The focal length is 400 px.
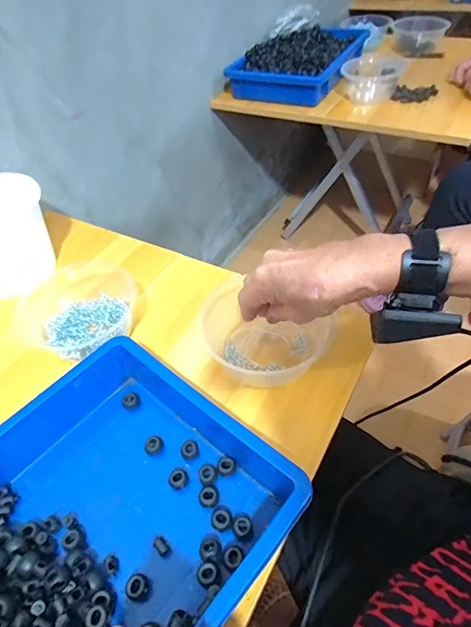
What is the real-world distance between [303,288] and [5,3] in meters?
0.590

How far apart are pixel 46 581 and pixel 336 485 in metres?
0.300

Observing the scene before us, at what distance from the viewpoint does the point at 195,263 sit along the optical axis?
1.867 feet

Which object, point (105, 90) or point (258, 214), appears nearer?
point (105, 90)

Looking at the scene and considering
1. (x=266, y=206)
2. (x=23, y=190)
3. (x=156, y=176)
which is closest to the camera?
(x=23, y=190)

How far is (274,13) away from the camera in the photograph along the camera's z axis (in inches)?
44.66

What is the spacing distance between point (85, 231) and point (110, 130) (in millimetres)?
261

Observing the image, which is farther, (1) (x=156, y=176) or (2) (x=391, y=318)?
(1) (x=156, y=176)

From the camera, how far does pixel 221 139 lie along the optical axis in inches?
44.13

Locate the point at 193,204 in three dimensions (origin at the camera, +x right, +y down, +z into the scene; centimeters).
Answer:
(-11.6, -29.9, 110.8)

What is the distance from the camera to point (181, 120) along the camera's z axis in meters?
0.975

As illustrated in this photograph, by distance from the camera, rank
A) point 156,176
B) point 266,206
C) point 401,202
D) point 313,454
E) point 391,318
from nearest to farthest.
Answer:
point 391,318, point 313,454, point 156,176, point 401,202, point 266,206

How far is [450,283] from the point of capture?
0.325 metres

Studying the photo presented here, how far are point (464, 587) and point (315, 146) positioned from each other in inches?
53.15

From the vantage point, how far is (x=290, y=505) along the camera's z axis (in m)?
0.302

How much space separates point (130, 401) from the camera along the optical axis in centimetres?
42.4

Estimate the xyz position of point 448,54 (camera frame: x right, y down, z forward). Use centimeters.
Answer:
(57.8, -70.4, 109.8)

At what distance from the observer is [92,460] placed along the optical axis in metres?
0.401

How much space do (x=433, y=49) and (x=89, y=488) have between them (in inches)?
53.47

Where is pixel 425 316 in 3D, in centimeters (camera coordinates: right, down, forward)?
(16.3, 0.2, 34.7)

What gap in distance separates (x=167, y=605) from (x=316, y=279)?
28.7cm

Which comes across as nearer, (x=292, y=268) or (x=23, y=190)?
(x=292, y=268)

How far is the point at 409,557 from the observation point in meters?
0.364
